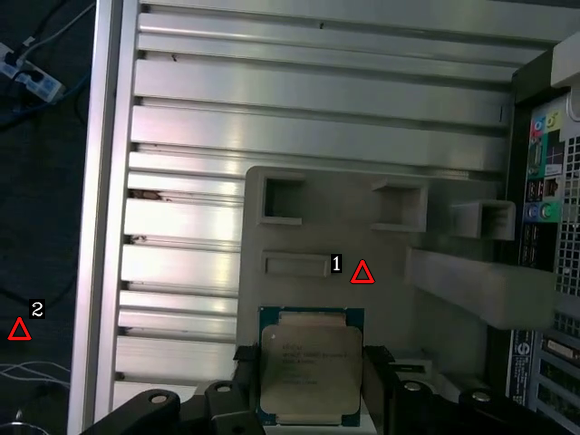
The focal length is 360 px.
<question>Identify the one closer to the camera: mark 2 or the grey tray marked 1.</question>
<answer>the grey tray marked 1</answer>
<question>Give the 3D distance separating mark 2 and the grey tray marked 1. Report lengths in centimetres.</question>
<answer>about 127.0 centimeters</answer>
